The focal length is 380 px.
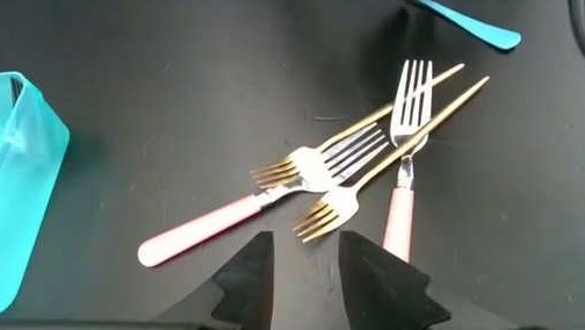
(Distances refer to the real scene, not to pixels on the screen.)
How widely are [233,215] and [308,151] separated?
7.4cm

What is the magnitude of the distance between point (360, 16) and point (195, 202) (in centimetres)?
21.9

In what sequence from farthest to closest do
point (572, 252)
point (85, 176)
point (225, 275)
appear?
point (85, 176), point (572, 252), point (225, 275)

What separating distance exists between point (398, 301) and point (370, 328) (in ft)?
0.06

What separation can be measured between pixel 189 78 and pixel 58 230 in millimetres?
172

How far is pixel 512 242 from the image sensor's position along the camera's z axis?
24.0 cm

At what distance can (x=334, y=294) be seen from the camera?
241 millimetres

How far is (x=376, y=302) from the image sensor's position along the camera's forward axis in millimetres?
77

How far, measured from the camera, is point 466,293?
0.23 metres

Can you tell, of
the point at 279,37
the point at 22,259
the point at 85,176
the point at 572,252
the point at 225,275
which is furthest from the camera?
the point at 279,37

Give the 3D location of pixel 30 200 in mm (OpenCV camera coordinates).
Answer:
(-211, 28, 287)

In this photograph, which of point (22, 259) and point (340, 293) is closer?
point (340, 293)

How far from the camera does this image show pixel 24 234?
0.28m

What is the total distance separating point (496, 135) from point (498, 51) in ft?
0.25

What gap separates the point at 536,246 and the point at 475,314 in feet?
0.70

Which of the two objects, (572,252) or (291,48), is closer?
(572,252)

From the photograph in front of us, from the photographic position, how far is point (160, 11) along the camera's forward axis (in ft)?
1.29

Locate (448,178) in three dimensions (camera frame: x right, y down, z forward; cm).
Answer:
(10.7, 1.0, 26.5)

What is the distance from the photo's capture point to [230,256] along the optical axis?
10.34 inches

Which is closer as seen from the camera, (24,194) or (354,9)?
(24,194)

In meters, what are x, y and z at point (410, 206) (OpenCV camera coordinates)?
(0.078, 0.028, 0.255)

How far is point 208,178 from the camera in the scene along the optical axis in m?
0.29

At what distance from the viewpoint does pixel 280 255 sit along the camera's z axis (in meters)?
0.26
